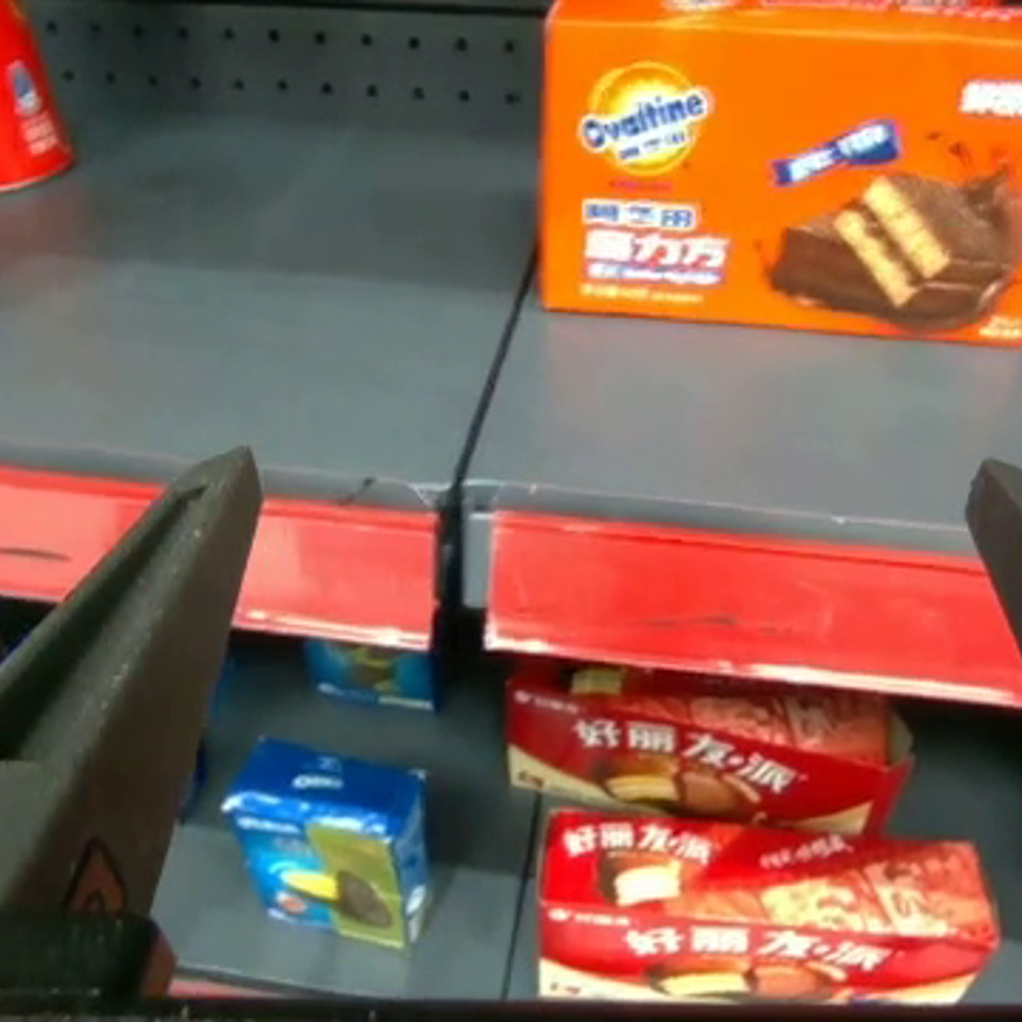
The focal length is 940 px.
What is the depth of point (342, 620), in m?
0.268
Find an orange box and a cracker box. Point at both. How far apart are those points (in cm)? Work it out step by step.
Orange box: pixel (821, 160), depth ≈ 28.2 cm
Cracker box: pixel (702, 909), depth ≈ 45.6 cm
Difference across the image ≈ 30.3 cm
Depth difference = 45.6 − 28.2 = 17.4 cm
Distance = √(difference across the image² + depth difference²) = √(30.3² + 17.4²) = 34.9 cm
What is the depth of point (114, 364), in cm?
30.8
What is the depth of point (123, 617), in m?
0.092
